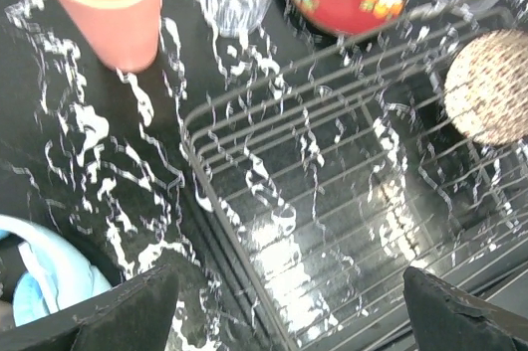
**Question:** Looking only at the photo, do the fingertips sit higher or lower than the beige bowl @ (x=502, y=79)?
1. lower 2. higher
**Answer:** 1. lower

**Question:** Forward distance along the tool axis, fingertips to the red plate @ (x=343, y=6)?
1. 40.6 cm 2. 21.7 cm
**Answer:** 1. 40.6 cm

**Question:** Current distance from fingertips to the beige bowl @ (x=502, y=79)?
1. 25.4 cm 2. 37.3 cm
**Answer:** 2. 37.3 cm

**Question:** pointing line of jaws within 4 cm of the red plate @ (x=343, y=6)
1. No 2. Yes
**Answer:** 1. No

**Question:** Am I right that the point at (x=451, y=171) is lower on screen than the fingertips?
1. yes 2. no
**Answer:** 2. no

